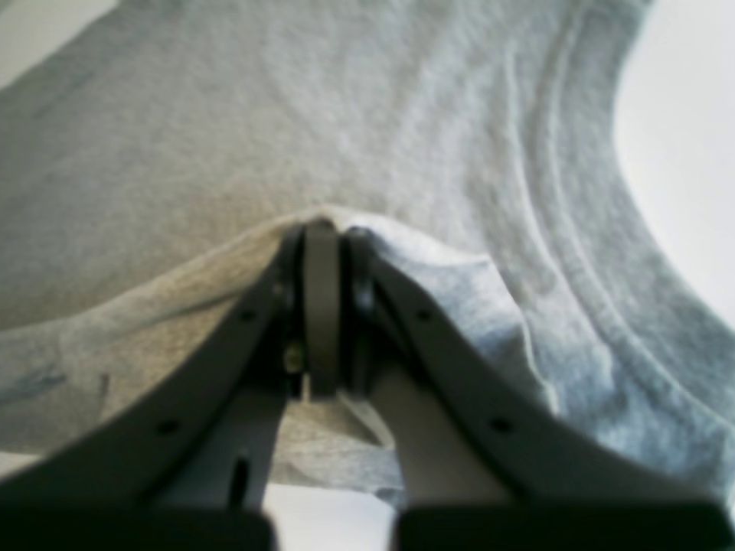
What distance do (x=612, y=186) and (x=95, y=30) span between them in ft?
1.52

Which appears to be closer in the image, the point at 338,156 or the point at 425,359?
the point at 425,359

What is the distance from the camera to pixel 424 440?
0.07 metres

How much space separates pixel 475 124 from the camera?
20.3cm

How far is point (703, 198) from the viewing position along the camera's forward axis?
163 millimetres

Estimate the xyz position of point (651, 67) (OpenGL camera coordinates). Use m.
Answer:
(0.116, 0.085, -0.180)

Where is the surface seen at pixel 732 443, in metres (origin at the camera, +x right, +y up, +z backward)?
(0.115, -0.053, -0.140)

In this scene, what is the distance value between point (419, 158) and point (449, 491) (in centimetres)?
17.2

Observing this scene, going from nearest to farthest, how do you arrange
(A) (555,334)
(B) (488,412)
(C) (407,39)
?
(B) (488,412), (A) (555,334), (C) (407,39)

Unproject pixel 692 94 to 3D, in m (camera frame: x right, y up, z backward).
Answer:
(0.126, 0.071, -0.172)

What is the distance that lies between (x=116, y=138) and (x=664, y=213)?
1.204ft

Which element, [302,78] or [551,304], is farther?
[302,78]

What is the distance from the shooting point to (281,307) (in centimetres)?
8.9

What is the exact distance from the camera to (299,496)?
0.651 ft

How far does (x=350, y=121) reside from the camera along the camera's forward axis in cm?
23.0

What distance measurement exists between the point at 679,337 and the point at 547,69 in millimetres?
126

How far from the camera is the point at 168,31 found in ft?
1.07

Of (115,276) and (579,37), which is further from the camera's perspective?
(115,276)

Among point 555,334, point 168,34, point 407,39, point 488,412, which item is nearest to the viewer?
point 488,412

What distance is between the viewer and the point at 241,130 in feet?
0.87

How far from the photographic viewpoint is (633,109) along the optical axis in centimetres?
17.9

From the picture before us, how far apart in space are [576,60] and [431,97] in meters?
0.06

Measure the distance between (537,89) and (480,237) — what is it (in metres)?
0.07
